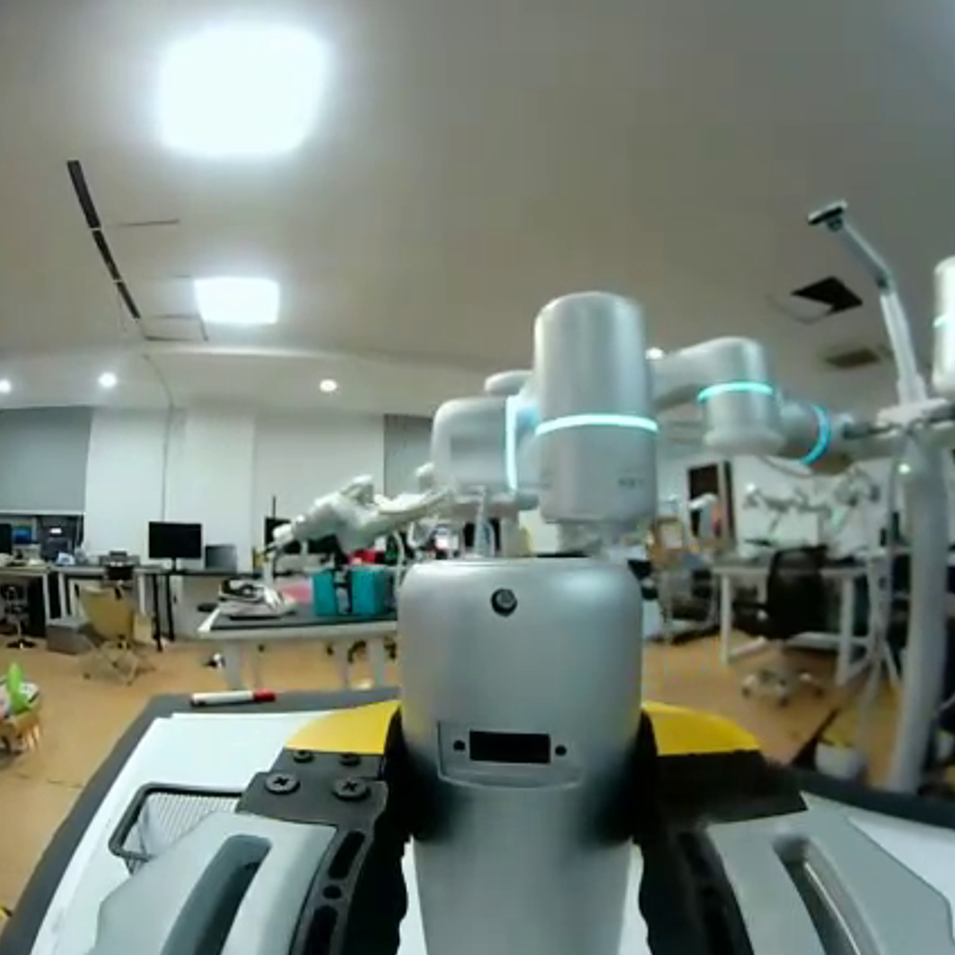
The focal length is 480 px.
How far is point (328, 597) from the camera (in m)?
1.496
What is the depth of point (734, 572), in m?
3.182
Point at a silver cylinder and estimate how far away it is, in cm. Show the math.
Position in the image: (597, 430)
Opposite edges: (540, 408), (651, 408)
Size in the image = 651 - 540 = 111 px
Real size ≈ 8.7 cm
Depth = focal length * real size / size in the image = 480 * 8.7 / 111 = 37.6 cm
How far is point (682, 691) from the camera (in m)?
2.715
